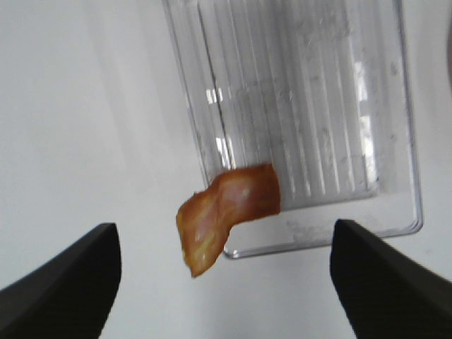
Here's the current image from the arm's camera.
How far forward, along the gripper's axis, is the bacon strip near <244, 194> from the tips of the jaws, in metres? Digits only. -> 0.136
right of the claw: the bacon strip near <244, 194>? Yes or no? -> yes
